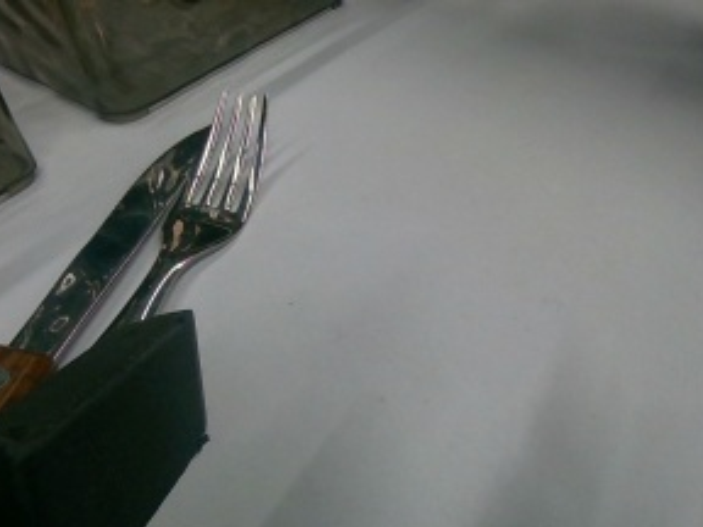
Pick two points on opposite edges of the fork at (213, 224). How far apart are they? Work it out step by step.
Real size ≈ 2.2 cm
Edge pixels: (176, 206), (236, 235)
Apparent size = sqrt((236 - 176)^2 + (235 - 206)^2) = 67 px
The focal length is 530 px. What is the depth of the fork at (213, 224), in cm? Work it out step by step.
Depth = focal length * real size / apparent size = 530 * 2.2 / 67 = 17.4 cm
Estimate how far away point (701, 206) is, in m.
0.21
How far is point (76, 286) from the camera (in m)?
0.15
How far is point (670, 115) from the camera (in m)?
0.25
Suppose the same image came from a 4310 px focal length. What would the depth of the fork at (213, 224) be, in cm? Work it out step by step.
Depth = focal length * real size / apparent size = 4310 * 2.2 / 67 = 141.5 cm
